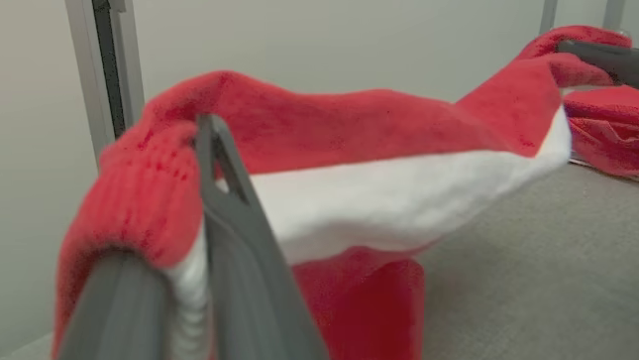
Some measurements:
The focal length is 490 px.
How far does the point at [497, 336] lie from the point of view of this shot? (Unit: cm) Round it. 27 cm
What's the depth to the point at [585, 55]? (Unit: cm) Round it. 29 cm
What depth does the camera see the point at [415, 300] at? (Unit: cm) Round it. 29 cm
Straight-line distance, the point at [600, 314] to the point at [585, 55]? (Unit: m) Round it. 0.14 m
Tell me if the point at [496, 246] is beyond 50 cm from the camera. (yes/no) no
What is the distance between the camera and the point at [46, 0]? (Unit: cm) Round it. 44 cm
